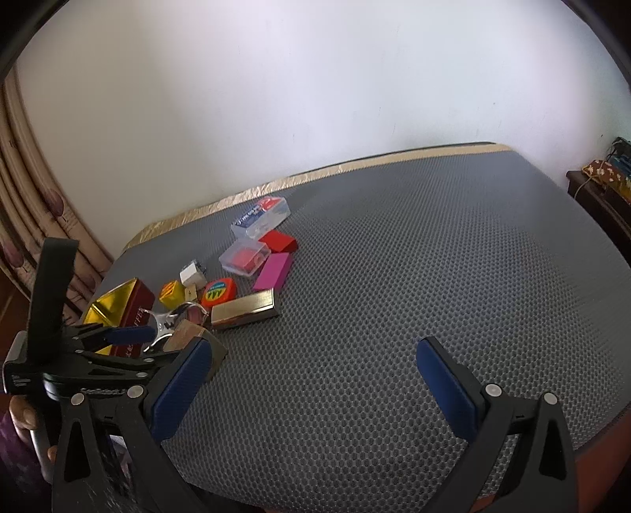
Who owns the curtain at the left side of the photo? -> The photo can't tell us that.
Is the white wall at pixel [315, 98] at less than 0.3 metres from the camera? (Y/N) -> N
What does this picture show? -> A gripper with two jaws is held over a grey textured surface where a cluster of small boxes, blocks and other items sits near a pale wall.
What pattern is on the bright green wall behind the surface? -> The wall is white and plain, not green.
